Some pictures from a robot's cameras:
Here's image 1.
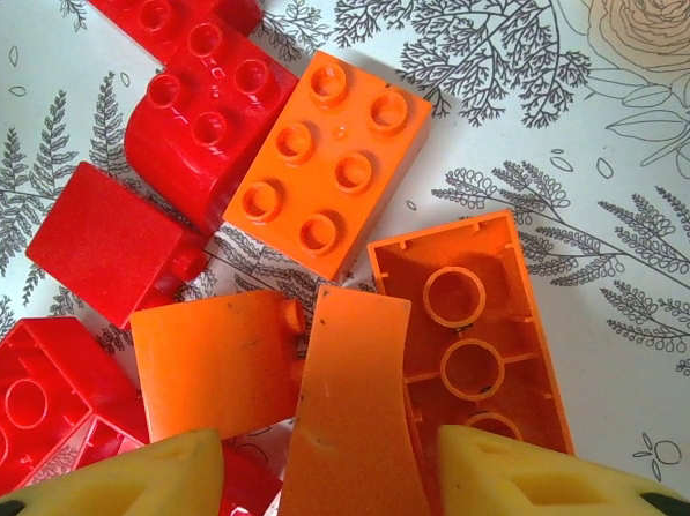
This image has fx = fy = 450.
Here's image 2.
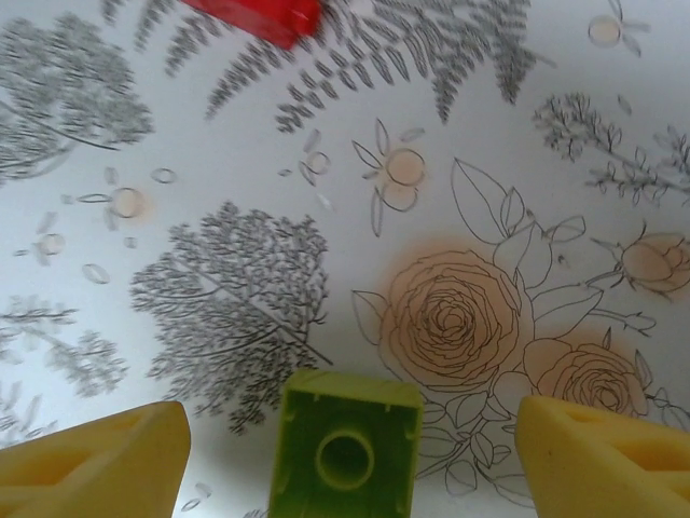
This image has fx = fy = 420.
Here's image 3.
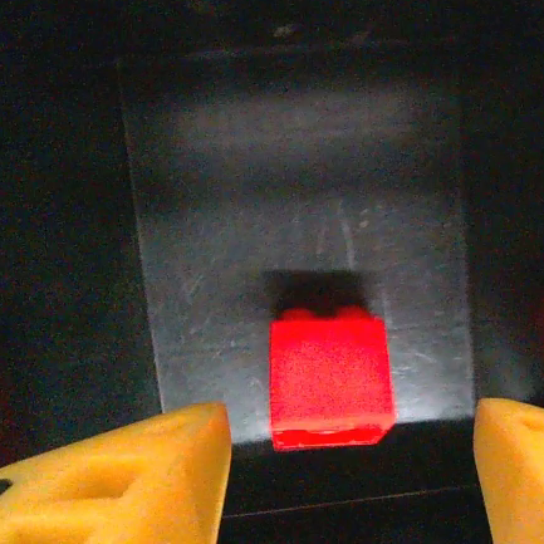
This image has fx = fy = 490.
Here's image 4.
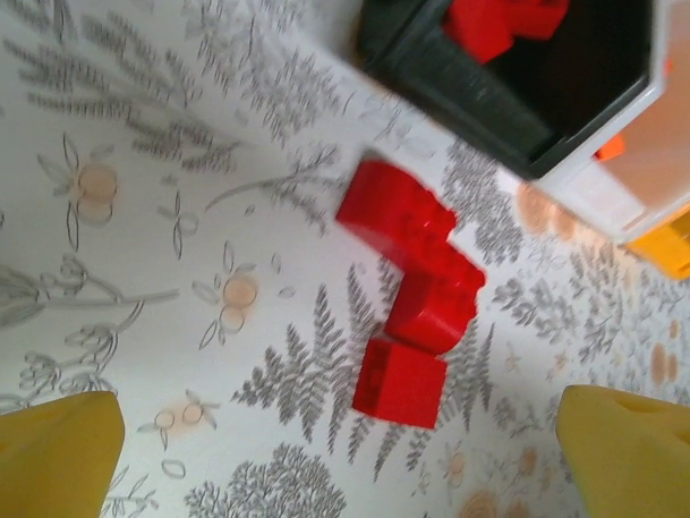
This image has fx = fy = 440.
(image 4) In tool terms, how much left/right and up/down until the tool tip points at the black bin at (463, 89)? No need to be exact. Right 2 inches, up 2 inches
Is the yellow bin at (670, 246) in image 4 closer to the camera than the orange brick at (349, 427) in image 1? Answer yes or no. No
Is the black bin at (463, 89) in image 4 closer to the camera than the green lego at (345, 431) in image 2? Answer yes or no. No
